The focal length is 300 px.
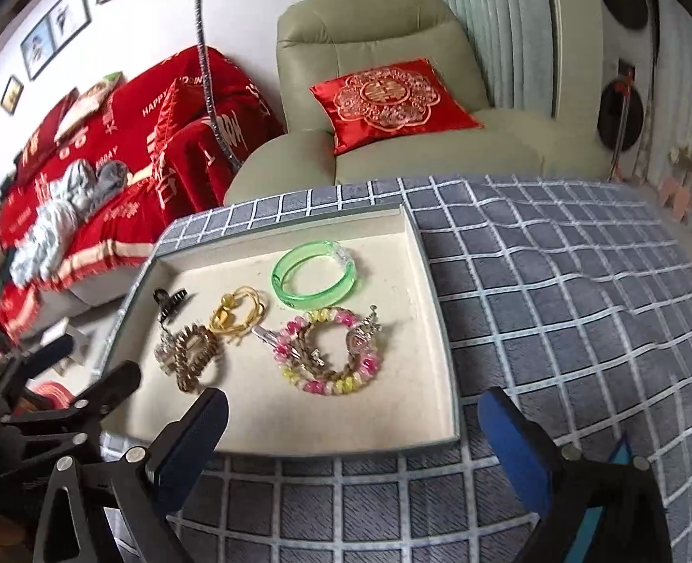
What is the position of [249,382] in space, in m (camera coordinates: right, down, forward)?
(-0.072, 0.073, 0.203)

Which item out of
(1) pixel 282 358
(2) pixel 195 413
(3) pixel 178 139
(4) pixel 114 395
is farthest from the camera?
(3) pixel 178 139

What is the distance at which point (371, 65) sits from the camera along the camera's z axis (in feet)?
2.806

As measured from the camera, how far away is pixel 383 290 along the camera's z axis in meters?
0.242

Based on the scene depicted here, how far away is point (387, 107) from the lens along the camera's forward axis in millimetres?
711

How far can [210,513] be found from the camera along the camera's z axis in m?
0.139

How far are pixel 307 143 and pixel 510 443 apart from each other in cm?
81.6

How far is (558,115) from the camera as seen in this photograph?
766 mm

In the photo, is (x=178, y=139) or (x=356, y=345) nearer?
(x=356, y=345)

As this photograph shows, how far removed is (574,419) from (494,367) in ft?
0.236

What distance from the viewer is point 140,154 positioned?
1.111 m

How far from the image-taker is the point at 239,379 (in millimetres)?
206

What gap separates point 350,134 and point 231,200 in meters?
0.361

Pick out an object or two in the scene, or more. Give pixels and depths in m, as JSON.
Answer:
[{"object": "silver hair clip", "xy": [267, 336], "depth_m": 0.223}, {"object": "checked cloth", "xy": [553, 290], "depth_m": 0.209}]

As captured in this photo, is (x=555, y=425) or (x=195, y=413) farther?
(x=555, y=425)

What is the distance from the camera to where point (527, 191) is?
0.312 m

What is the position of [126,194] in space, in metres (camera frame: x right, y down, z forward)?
(-0.904, -0.380, 0.949)

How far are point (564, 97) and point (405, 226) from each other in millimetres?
1068
